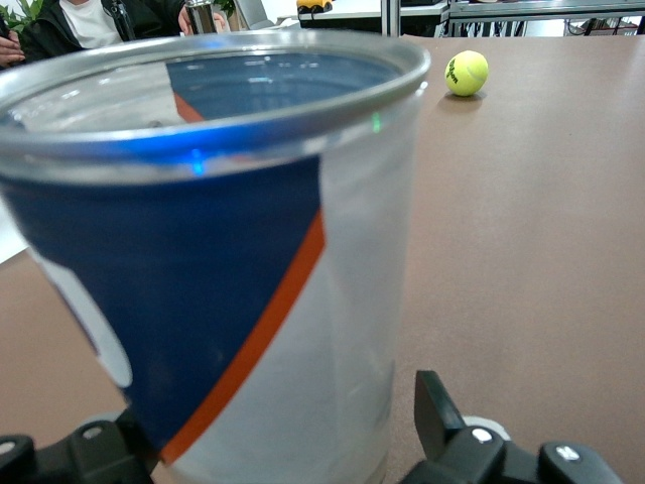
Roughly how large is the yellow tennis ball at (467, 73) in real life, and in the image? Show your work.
True size ≈ 7.2 cm
Endpoints: (467, 50), (467, 95)
Apparent size = 95 - 50 = 45 px
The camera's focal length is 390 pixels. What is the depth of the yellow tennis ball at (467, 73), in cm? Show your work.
Depth = focal length × true size / apparent size = 390 × 7.2 / 45 = 62.4 cm
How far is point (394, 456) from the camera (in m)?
0.214
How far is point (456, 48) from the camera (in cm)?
94.7
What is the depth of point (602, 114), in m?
0.547
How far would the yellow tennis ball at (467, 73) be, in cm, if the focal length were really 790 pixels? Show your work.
Depth = focal length × true size / apparent size = 790 × 7.2 / 45 = 126.4 cm
